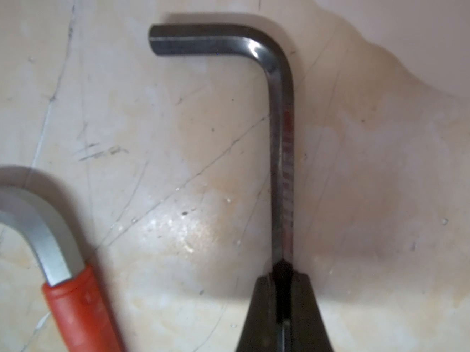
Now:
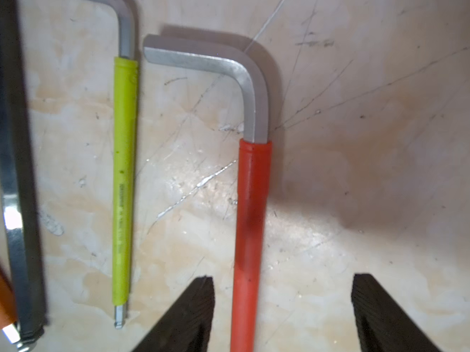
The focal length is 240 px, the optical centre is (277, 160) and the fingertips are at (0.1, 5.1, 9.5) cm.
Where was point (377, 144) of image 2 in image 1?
[212, 236]
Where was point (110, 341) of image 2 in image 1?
out of view
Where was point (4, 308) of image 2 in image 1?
out of view
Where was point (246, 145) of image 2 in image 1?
[51, 290]
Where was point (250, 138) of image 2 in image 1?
[60, 276]
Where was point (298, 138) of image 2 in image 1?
[124, 252]
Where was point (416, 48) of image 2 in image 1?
[210, 131]
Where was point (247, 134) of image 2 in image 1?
[54, 273]
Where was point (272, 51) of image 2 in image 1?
[57, 173]
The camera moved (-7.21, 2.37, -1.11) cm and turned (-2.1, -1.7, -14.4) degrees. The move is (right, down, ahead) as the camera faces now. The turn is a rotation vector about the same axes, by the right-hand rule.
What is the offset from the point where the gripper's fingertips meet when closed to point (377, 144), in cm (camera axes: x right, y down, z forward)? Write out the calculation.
Same point in image 1: (212, 236)
Lens distortion: small
Corrected for the turn = (212, 236) rotated by (2.1, 1.7, 14.4) degrees = (205, 209)
Shift in x = 205 - 377 = -172 px
Pixels from centre = 205 - 277 = -72 px
Depth = (focal length * move right - pixels from centre * move ahead) / shift = (240 * (-7.21) - (-72) * (-1.11)) / (-172) = (-1730.4 - 79.92) / (-172) = -1810.32 / (-172) = 10.5 cm
Right of the camera = (x - centre x) * depth / focal length = (377 - 277) * 10.5 / 240 = 4.4 cm
Down from the camera = (y - centre y) * depth / focal length = (144 - 160) * 10.5 / 240 = -0.7 cm
From the fingertips = (right, down, depth) - fingertips = (4.4, -0.7, 10.5) - (0.1, 5.1, 9.5) = (4.3, -5.8, 1.0) cm
Would closing now pinch that exact spot? no
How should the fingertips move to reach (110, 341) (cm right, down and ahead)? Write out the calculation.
Same point in image 1: out of view, so can't triangulate
Estimated depth: about 14.8 cm
Right of the camera: about -10.3 cm
Down from the camera: about 10.4 cm
From the fingertips = (right, down, depth) - fingertips = (-10.3, 10.4, 14.8) - (0.1, 5.1, 9.5) = (-10.4, 5.3, 5.3) cm
Would closing now pinch that exact spot? no
